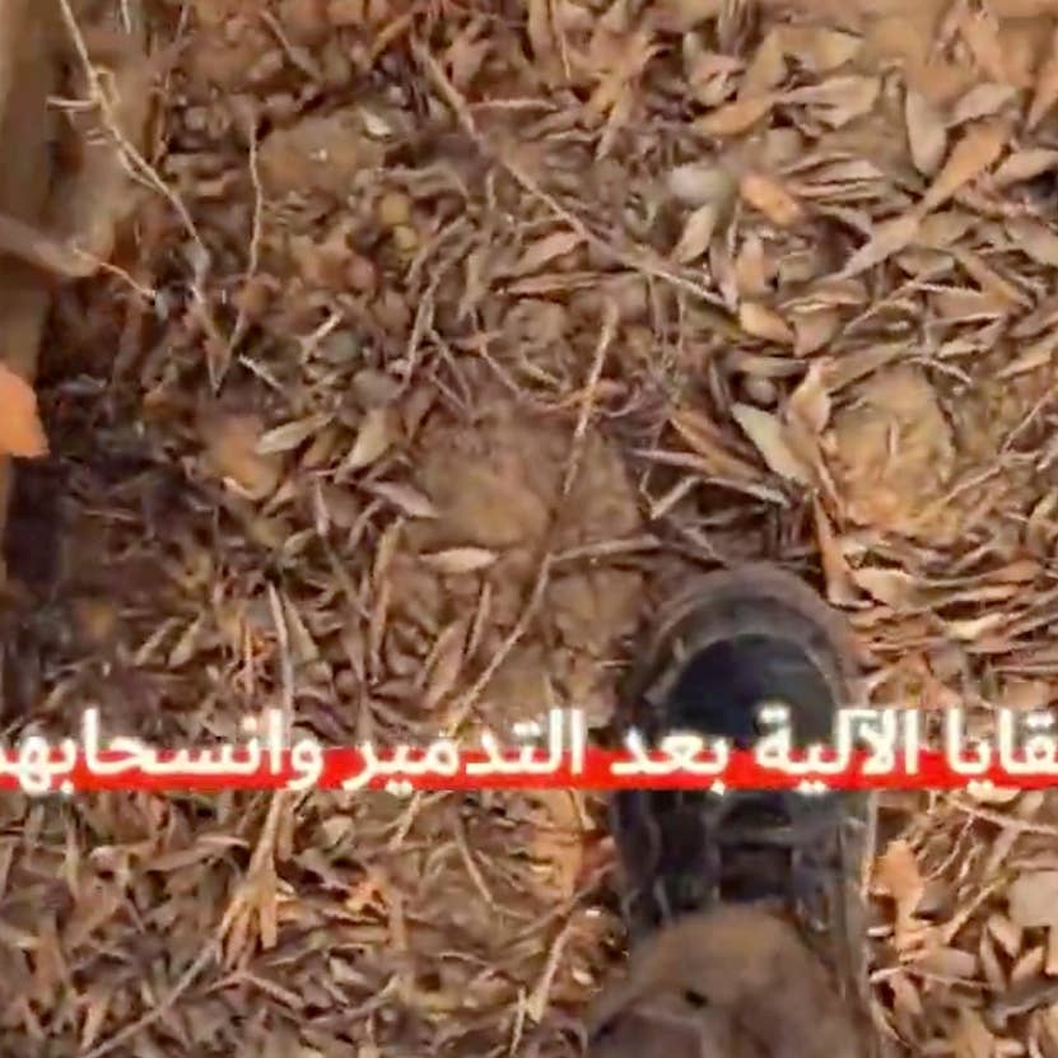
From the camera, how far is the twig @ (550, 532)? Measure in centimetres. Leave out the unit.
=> 151
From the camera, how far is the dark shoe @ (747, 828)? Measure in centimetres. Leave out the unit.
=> 151
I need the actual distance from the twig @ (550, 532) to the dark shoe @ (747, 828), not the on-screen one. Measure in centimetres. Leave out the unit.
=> 17
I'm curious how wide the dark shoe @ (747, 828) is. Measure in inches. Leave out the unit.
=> 5
